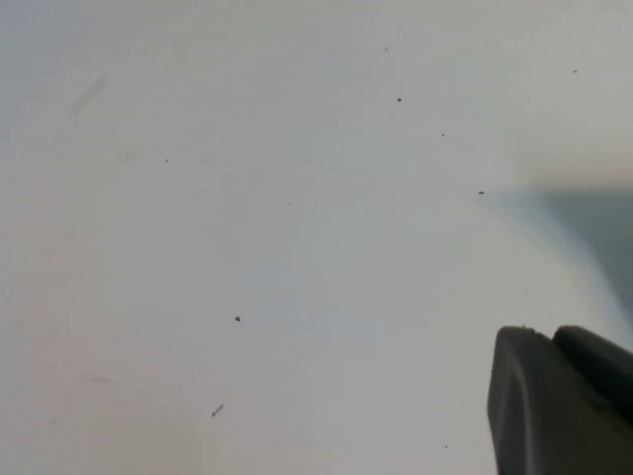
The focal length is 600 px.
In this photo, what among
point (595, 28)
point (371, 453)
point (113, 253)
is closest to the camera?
point (371, 453)

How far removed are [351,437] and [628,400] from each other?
176mm

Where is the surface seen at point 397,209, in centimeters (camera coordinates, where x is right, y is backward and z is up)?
(4.8, -34.1, 2.1)

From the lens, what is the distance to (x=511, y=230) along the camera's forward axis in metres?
0.320

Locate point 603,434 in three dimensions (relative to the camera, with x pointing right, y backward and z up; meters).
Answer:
(0.031, -0.065, -0.020)

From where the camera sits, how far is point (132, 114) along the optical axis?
1.429 ft

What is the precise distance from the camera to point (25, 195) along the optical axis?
1.254 ft

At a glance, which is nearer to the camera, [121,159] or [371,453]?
[371,453]

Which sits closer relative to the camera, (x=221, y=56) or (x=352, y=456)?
(x=352, y=456)

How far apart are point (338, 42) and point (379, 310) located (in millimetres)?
271

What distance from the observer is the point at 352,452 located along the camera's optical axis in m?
0.243

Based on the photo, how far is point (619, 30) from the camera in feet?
1.504

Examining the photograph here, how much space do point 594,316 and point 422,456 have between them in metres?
0.107

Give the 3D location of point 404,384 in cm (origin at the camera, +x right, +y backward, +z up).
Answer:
(4.0, -26.2, -6.1)

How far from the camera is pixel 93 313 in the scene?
1.010 feet

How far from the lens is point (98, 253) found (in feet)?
1.111

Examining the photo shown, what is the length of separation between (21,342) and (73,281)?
0.138ft

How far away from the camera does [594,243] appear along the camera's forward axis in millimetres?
308

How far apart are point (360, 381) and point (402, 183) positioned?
0.137 m

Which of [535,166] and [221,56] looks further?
[221,56]

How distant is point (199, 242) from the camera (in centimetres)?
33.7

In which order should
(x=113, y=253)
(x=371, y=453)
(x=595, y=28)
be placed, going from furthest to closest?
(x=595, y=28) > (x=113, y=253) > (x=371, y=453)

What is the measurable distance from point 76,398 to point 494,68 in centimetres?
34.9
